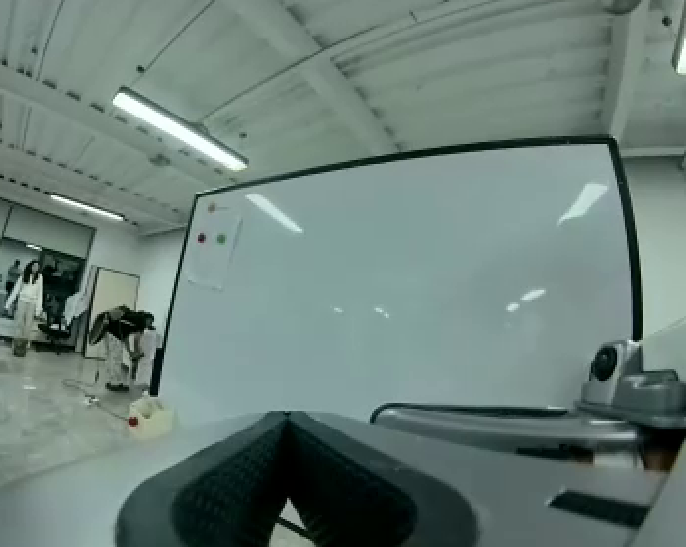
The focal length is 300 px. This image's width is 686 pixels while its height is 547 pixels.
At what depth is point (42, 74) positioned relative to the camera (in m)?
1.416

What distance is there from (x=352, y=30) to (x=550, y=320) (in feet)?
5.981

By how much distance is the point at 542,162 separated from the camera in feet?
1.849

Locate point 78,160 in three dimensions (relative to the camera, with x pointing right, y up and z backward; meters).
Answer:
(-3.513, 1.571, -2.905)

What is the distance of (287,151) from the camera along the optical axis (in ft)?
9.262

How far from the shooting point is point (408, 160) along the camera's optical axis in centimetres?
69.2

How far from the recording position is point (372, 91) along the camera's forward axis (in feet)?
6.529

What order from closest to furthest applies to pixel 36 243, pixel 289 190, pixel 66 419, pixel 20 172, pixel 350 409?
pixel 350 409 → pixel 289 190 → pixel 66 419 → pixel 20 172 → pixel 36 243

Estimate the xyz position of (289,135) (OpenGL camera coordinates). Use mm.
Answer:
(-459, 1282, -2564)

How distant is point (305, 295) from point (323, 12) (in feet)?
5.451

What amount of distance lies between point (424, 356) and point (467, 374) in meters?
0.088

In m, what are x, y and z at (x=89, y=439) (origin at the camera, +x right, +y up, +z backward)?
(-2.173, -1.528, -1.854)

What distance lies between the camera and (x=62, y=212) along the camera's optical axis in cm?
381.7

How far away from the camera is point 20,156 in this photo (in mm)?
2473

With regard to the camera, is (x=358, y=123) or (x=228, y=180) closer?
(x=358, y=123)

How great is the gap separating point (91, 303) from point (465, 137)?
251.40 inches

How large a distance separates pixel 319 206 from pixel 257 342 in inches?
15.48

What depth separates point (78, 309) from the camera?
4.216 metres

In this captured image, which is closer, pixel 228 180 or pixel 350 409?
pixel 350 409

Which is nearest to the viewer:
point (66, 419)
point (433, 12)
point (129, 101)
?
point (433, 12)

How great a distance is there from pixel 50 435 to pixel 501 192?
3335mm

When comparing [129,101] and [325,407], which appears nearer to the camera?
[325,407]

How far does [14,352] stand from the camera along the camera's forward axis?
9.663ft
